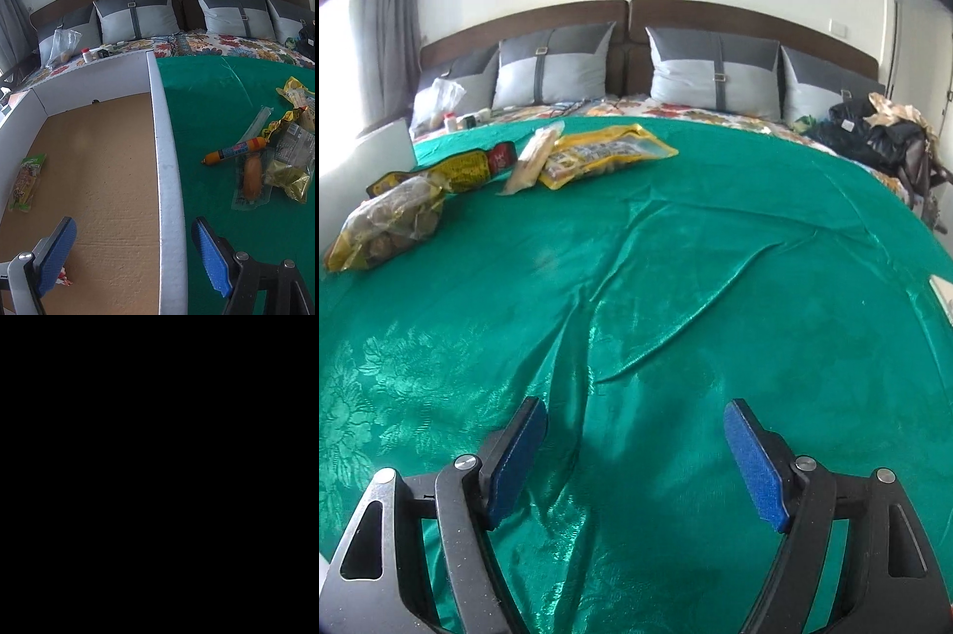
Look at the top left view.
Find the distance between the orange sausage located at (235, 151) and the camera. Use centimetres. roughly 22.3 cm
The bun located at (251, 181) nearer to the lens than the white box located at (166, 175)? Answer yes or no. no
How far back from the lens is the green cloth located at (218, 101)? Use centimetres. roughly 34.1 cm
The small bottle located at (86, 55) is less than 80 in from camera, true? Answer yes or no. yes
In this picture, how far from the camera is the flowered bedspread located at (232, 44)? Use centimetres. roughly 82.2 cm
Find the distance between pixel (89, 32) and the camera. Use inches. roughly 40.4 in
